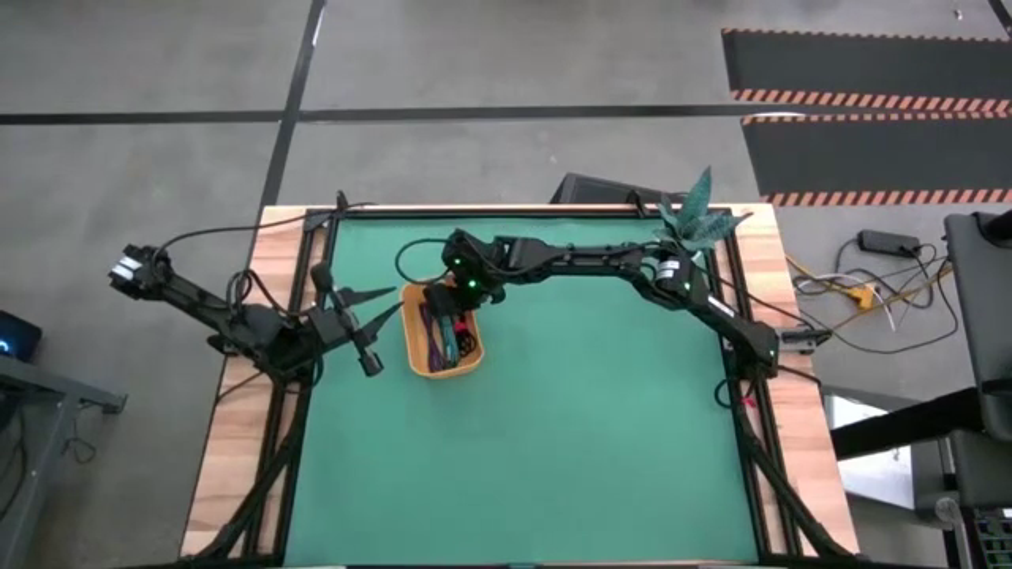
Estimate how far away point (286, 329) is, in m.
0.71
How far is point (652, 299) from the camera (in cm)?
78.6
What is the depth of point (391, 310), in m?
0.77
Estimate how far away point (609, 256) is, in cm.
78.3
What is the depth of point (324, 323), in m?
0.69
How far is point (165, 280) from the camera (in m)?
0.77
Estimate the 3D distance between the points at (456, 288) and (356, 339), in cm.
24.3
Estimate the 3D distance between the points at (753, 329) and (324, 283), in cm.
73.3
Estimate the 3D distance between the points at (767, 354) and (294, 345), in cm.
80.0
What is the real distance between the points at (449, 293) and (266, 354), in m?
0.33
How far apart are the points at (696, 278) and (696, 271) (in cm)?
1.3
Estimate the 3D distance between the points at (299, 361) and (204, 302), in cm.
18.0
